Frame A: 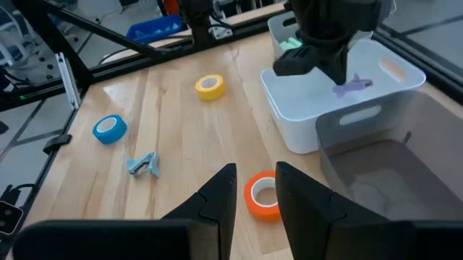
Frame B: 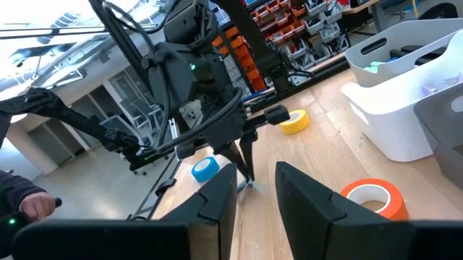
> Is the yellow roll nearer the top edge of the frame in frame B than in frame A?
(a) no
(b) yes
(a)
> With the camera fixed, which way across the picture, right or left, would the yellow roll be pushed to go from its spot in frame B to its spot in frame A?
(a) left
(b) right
(a)
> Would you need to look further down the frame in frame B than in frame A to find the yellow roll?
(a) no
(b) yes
(b)
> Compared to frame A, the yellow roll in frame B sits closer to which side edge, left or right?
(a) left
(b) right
(b)
